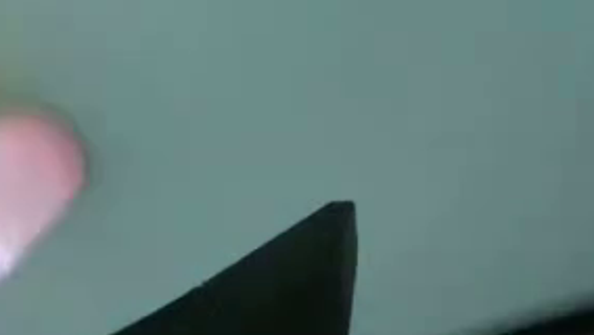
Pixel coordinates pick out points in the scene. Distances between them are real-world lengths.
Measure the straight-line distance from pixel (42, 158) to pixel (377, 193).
about 3.9 inches
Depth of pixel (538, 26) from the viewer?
about 7.0 inches
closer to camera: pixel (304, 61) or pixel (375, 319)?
pixel (304, 61)
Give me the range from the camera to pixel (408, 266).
about 9.0 inches
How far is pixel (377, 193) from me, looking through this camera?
about 8.5 inches
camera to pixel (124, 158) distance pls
about 8.7 inches
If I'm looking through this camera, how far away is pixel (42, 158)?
about 8.5 inches
